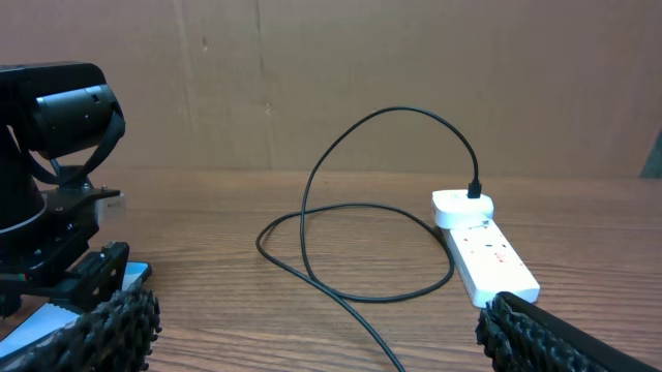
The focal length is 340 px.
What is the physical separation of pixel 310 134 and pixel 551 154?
0.423 m

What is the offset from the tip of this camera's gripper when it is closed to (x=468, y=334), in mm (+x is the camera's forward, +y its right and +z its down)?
(202, 125, 99)

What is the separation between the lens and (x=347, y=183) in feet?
1.913

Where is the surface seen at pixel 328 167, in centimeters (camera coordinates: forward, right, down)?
(63.4, 0.1, -3.1)

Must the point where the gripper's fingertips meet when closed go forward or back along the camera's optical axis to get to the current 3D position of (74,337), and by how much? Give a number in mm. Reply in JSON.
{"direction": "back", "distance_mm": 29}

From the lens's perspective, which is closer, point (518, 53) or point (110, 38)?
point (518, 53)

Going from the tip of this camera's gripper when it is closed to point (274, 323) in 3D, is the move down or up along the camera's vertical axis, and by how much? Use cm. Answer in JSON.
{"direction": "down", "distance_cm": 9.6}

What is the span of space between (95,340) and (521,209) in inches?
21.15

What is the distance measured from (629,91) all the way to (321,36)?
49.4cm

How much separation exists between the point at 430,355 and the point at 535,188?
0.395 m

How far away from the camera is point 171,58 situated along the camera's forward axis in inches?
22.71

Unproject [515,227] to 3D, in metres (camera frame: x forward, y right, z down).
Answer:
(0.446, 0.251, 0.058)

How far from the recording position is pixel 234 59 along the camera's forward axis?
56.7 cm

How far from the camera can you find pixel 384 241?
428 mm

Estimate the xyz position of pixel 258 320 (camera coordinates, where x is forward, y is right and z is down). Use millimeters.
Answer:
(318, -66, 130)

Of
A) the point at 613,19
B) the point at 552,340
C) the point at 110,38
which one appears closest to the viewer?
the point at 552,340

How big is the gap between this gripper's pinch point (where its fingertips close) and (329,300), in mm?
258

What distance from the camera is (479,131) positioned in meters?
0.576

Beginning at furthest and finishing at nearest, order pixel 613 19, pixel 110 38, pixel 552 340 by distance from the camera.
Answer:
1. pixel 110 38
2. pixel 613 19
3. pixel 552 340

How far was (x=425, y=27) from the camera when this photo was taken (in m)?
0.518

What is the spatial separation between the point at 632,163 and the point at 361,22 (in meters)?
0.521

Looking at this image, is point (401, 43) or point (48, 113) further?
point (401, 43)

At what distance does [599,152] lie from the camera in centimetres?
56.9

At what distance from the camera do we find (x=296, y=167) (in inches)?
25.19

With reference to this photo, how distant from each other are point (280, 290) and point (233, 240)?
0.120 meters

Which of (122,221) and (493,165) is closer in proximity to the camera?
(122,221)

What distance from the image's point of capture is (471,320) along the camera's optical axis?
0.310m
